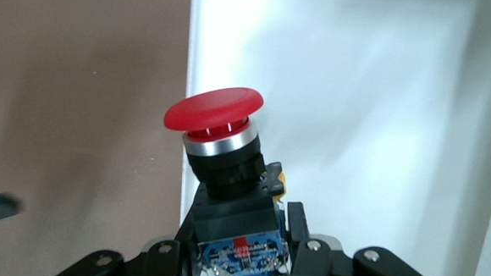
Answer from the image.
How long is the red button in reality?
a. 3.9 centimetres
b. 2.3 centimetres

a

